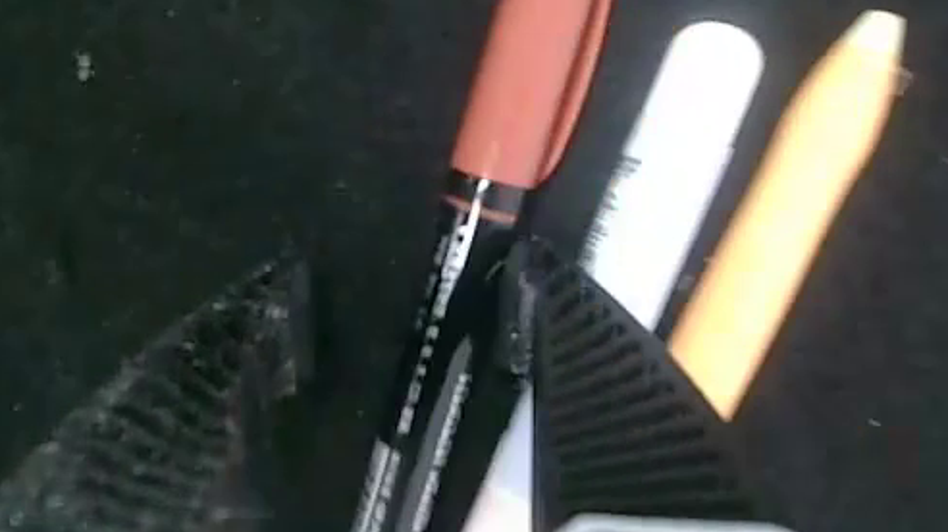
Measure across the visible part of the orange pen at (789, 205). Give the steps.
Real size ≈ 1.2 cm
Endpoints: (750, 185), (830, 227)
Size in the image = sqrt((830 - 750)^2 + (227 - 185)^2) = 90 px
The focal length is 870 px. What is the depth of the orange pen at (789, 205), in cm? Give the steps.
Distance from the camera = focal length * real size / size in the image = 870 * 1.2 / 90 = 11.6 cm
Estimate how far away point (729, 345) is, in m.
0.127
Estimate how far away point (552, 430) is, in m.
0.094
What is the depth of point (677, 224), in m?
0.124
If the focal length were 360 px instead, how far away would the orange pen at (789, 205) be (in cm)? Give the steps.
Distance from the camera = focal length * real size / size in the image = 360 * 1.2 / 90 = 4.8 cm
